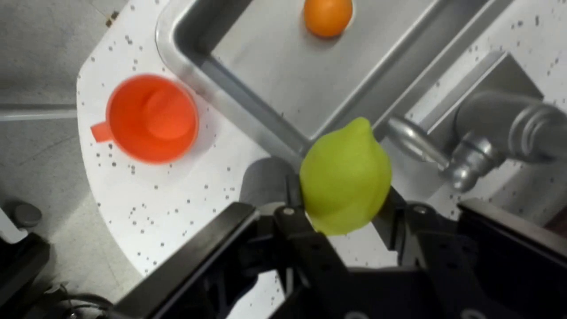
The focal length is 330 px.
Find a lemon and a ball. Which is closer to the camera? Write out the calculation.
Lemon: pixel (347, 173), depth ≈ 13.6 cm
Ball: pixel (328, 17), depth ≈ 25.4 cm
Depths: 13.6 < 25.4
Closer: lemon
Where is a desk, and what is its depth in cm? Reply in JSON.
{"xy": [177, 200], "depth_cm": 26.7}
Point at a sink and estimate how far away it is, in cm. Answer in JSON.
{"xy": [283, 66], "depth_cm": 28.8}
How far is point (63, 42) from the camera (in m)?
0.710
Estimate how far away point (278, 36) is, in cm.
28.1
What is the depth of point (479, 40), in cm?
23.2
